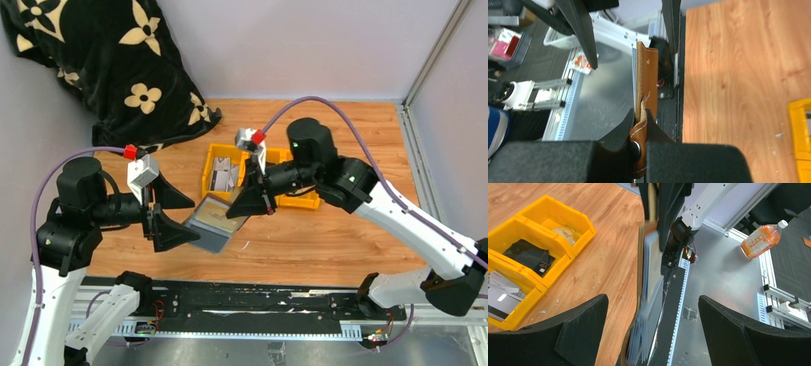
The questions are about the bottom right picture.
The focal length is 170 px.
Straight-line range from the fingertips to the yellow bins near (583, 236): 18 in.
